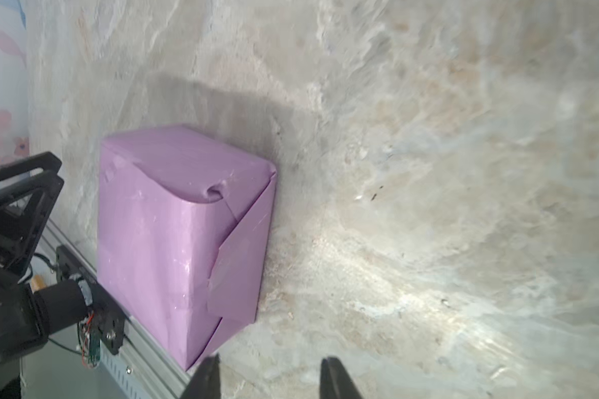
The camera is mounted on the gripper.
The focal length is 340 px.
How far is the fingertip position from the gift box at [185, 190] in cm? Something like 14.1 cm.
